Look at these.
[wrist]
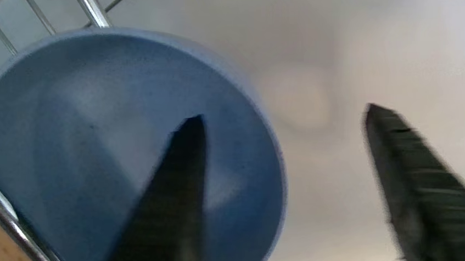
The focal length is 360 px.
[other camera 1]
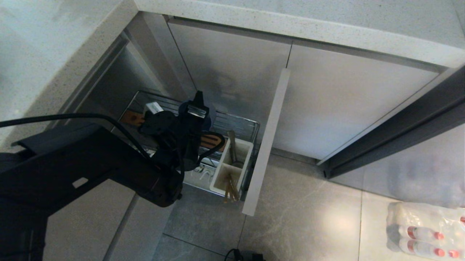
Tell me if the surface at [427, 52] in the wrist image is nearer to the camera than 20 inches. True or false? true
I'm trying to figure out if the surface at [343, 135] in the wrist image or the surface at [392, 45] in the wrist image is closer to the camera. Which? surface at [392, 45] in the wrist image
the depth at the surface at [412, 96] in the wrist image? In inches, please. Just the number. 9.1
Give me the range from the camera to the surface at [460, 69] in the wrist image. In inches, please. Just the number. 8.3
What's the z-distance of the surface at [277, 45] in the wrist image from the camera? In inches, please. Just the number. 10.0
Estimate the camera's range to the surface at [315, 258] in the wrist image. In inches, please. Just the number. 13.7
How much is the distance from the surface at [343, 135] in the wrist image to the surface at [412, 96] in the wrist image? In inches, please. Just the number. 2.3
